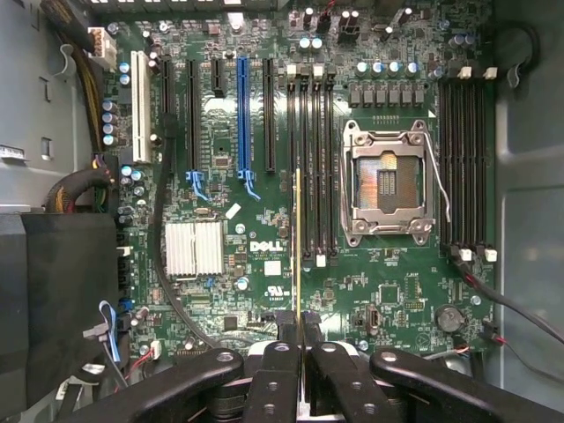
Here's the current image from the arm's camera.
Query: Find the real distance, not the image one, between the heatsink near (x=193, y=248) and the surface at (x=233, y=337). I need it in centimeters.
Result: 8.1 cm.
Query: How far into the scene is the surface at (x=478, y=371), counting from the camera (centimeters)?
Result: 30.5 cm.
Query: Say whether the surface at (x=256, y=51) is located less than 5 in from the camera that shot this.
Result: No.
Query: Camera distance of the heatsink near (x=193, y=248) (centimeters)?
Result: 28.1 cm.
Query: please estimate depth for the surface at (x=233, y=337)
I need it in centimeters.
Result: 28.9 cm.
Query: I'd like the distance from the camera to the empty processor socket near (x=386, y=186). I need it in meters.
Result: 0.284 m.
